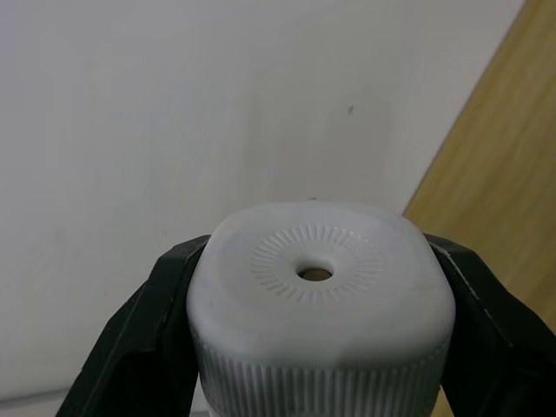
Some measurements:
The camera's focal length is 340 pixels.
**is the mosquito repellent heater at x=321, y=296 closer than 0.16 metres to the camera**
yes

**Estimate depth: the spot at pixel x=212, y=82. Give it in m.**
The depth is 0.191 metres.

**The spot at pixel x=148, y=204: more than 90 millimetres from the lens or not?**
yes

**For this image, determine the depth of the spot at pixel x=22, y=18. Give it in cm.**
14.8 centimetres from the camera.

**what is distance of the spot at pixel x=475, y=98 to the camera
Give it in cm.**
It's roughly 25.4 centimetres from the lens.

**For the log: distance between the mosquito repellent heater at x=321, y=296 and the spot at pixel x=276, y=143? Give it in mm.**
I get 169 millimetres.

